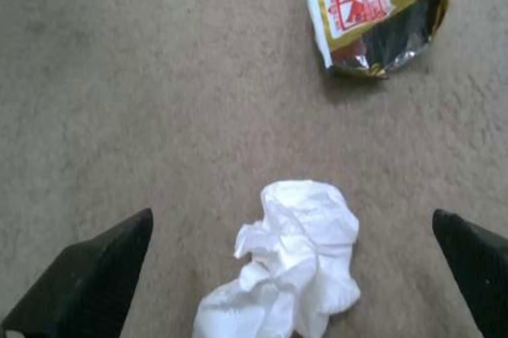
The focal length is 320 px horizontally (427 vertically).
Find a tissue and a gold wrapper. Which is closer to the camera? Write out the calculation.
Tissue: at (285, 272), depth ~ 13.5 cm
Gold wrapper: at (376, 22), depth ~ 17.8 cm
Depths: 13.5 < 17.8
Closer: tissue
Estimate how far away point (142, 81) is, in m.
0.19
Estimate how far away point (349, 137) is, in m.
0.18
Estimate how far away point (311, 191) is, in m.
0.16
